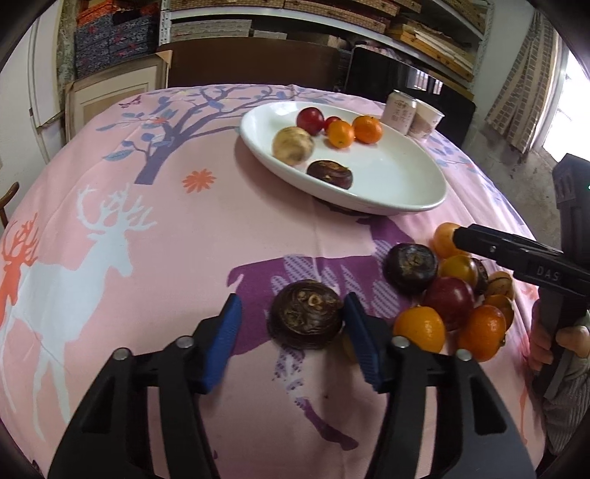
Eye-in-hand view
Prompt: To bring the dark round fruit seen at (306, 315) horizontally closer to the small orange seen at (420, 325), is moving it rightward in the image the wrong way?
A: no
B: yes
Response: A: no

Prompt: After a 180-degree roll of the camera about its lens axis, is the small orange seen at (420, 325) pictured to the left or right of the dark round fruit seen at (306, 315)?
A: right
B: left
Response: B: left

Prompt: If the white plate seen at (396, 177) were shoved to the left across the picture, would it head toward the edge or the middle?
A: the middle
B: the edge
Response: A: the middle

